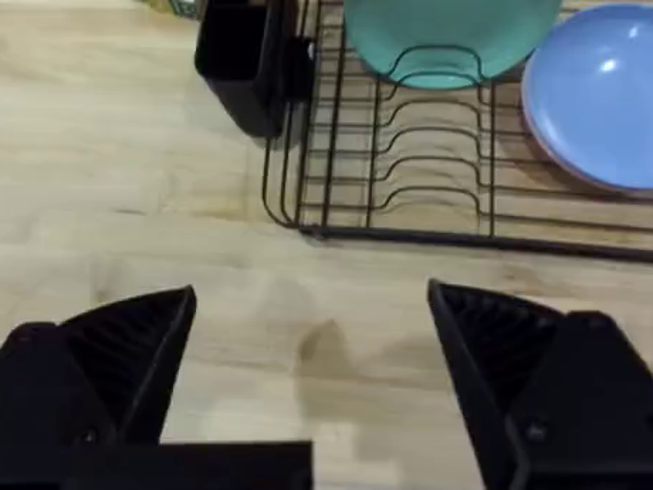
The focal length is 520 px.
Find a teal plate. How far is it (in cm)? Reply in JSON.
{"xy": [447, 34], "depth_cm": 47.0}
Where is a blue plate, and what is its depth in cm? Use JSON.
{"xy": [632, 93], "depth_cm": 46.7}
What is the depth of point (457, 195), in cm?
48.8
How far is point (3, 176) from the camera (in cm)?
53.1
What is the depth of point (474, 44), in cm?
47.3
